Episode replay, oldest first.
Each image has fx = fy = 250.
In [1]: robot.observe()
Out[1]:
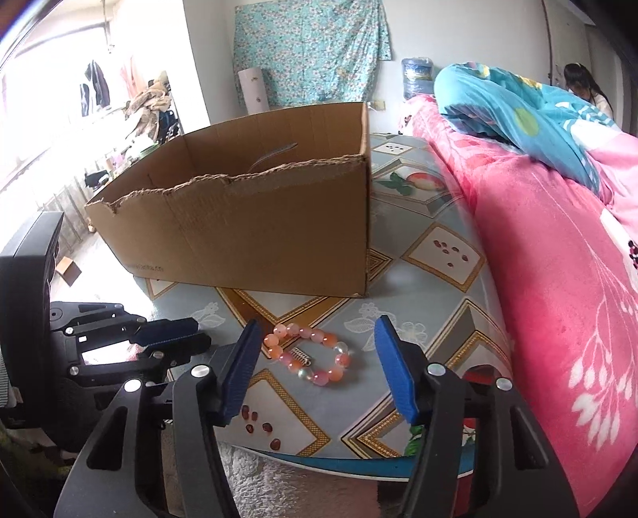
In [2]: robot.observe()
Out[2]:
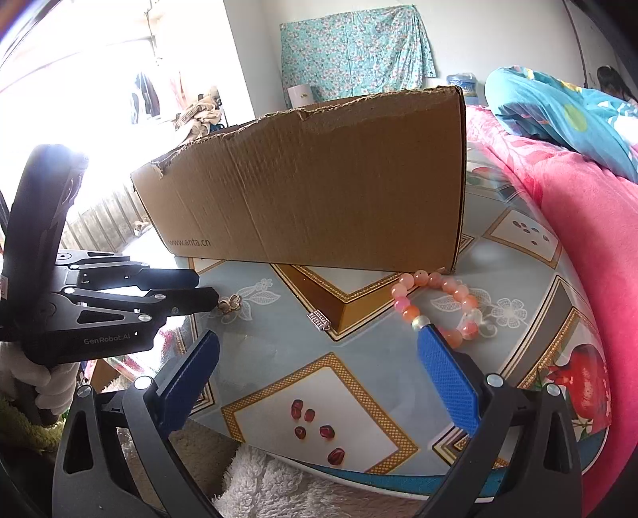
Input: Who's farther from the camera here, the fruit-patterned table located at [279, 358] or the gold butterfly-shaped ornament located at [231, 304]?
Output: the gold butterfly-shaped ornament
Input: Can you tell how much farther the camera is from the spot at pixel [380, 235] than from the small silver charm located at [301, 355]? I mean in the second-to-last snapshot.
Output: ~76 millimeters
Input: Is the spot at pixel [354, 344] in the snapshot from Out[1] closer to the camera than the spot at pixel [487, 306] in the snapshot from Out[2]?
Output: nope
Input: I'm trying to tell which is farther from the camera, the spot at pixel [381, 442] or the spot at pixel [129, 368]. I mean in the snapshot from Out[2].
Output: the spot at pixel [129, 368]
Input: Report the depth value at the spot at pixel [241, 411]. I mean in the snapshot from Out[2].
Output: ~103 millimeters
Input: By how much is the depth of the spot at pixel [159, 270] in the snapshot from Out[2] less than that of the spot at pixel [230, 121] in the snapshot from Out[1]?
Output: 138 millimeters
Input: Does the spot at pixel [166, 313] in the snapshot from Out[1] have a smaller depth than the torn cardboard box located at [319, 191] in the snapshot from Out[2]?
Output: nope
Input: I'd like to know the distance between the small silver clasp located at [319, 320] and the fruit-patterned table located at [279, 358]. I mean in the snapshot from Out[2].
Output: ~32 millimeters
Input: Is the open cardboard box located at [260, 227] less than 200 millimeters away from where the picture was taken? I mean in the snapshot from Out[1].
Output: yep
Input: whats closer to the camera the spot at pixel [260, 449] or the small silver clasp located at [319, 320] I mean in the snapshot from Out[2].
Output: the spot at pixel [260, 449]
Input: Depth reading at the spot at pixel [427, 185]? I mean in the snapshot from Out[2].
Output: ~113 millimeters
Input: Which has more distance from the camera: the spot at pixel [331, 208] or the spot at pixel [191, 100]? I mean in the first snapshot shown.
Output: the spot at pixel [191, 100]
